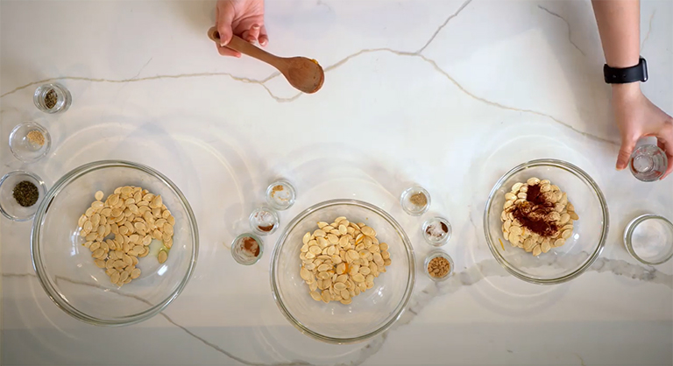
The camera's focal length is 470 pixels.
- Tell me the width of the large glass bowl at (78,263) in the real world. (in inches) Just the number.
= 10.3
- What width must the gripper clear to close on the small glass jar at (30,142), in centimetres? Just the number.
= 6.6
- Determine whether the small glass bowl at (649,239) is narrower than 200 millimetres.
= Yes.
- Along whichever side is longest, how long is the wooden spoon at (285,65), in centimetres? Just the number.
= 18.0
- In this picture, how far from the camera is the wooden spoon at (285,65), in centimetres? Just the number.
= 68.1
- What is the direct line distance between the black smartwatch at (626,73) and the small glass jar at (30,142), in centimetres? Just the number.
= 95.1
